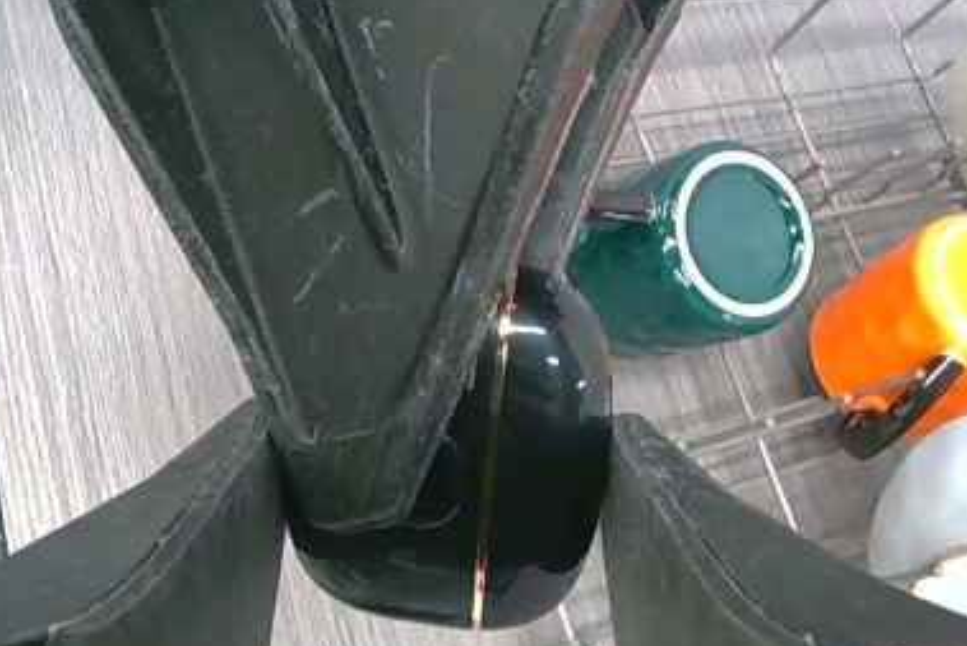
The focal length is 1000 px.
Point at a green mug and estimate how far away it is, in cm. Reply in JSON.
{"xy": [692, 256], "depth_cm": 39.8}
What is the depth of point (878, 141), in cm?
63.1
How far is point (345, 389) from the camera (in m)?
0.122
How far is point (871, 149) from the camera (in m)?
0.626
